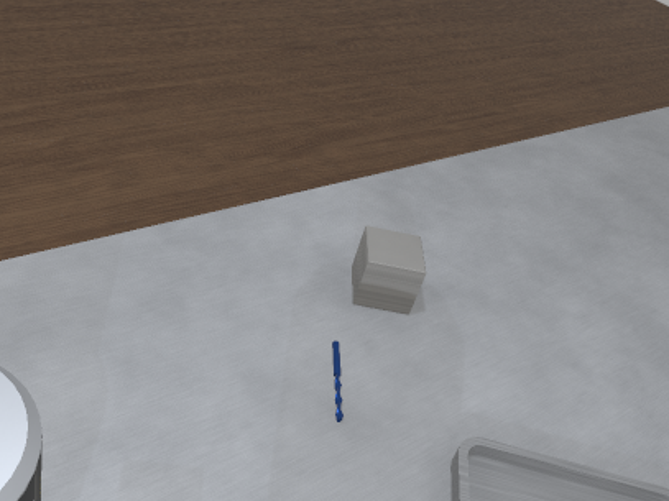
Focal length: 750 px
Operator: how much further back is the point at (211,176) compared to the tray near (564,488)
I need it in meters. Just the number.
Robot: 1.624
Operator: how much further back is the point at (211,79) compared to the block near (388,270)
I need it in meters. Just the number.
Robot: 2.003
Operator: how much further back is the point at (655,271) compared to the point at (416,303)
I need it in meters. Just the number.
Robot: 0.098
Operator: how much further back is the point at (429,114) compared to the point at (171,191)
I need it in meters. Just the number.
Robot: 0.717
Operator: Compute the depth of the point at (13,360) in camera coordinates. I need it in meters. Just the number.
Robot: 0.371
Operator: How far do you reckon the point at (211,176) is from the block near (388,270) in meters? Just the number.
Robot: 1.626
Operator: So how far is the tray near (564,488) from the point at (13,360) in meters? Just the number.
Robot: 0.286
